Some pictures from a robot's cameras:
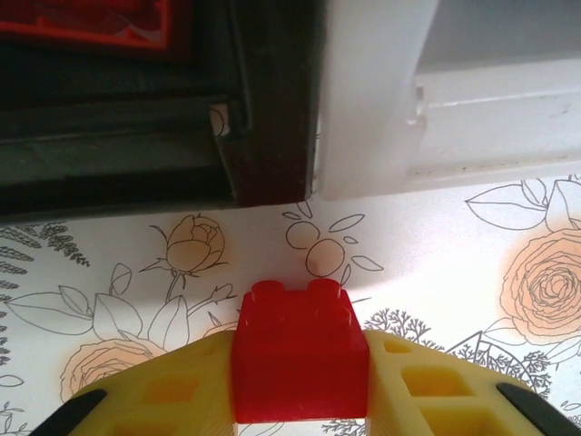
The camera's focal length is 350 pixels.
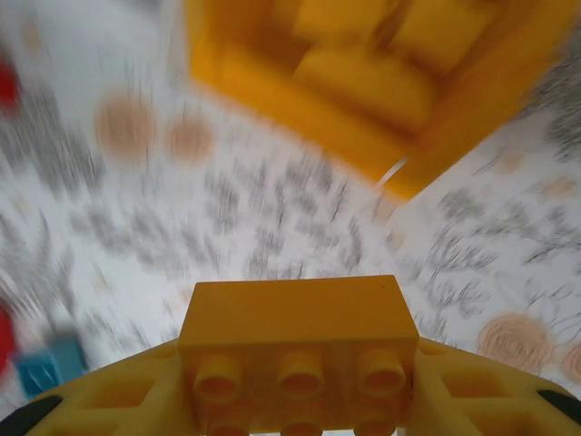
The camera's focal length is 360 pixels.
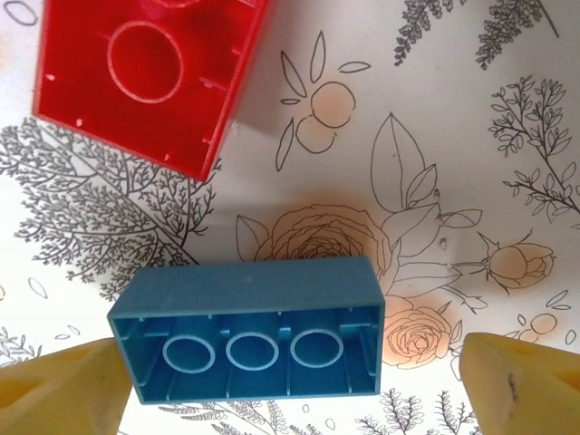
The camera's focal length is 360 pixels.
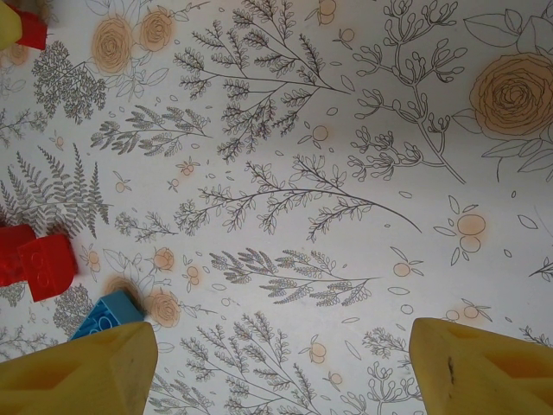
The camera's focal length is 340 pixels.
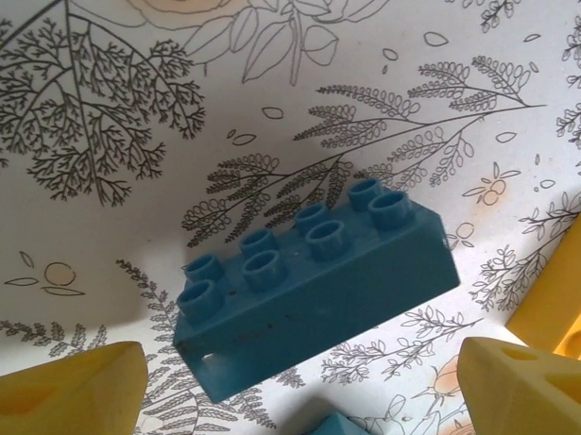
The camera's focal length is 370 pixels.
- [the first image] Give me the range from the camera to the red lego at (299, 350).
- 3.2 in.
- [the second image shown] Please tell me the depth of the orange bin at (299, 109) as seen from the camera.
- 6.1 in.
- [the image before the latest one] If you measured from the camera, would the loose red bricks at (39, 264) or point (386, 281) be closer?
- Point (386, 281).
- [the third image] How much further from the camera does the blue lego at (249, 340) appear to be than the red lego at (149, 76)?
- 1.3 in.
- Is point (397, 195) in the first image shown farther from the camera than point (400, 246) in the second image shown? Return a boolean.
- False
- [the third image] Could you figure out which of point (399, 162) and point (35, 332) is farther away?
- Point (35, 332).
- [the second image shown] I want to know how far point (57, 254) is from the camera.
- 9.2 in.
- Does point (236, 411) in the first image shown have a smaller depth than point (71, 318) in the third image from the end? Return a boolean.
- True
